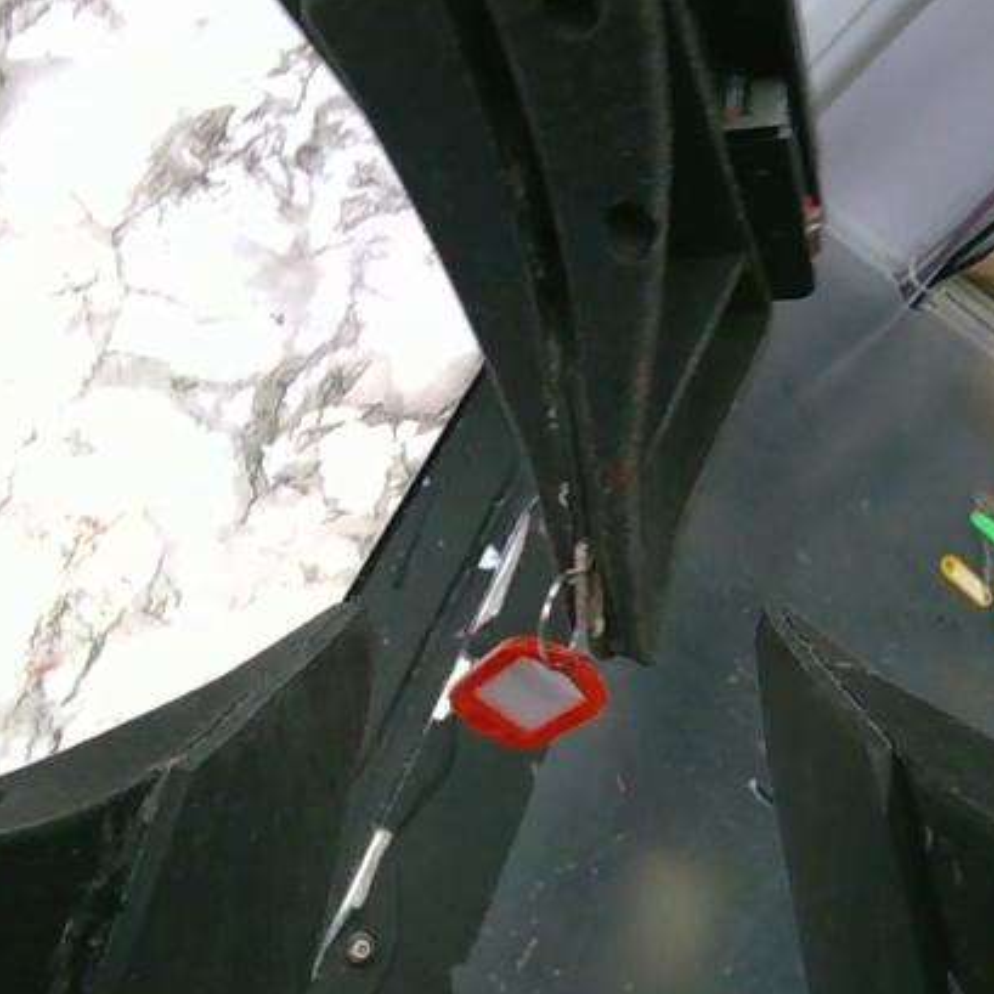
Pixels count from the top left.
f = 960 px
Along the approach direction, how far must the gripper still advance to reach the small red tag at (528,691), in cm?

around 0.8 cm

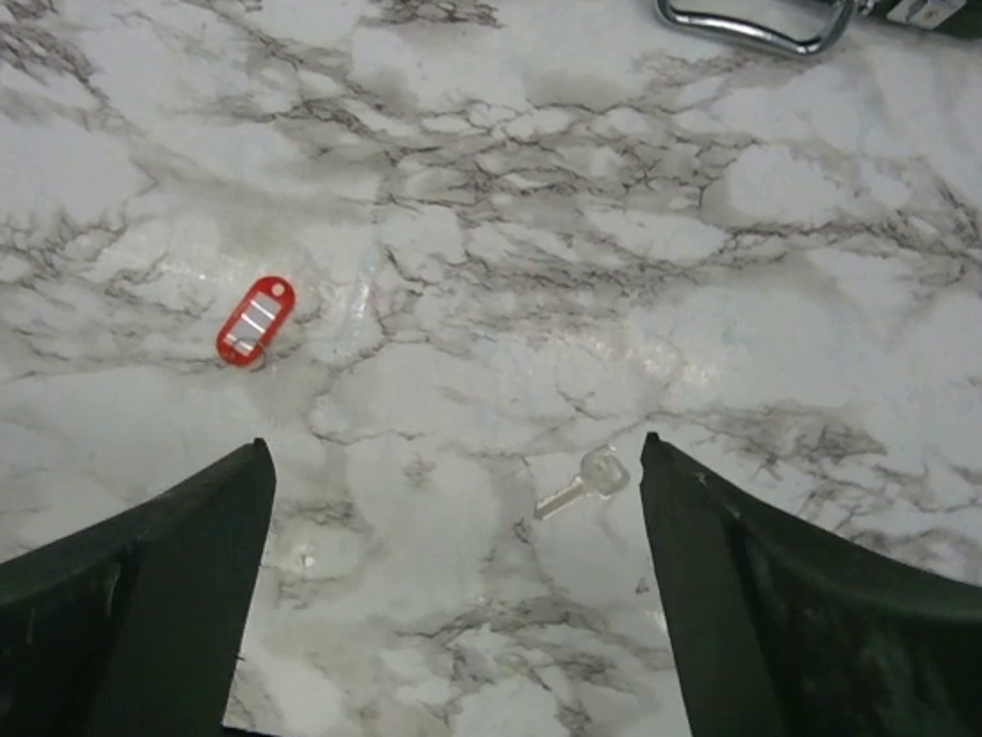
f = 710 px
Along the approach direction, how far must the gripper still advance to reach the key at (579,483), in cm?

around 10.8 cm

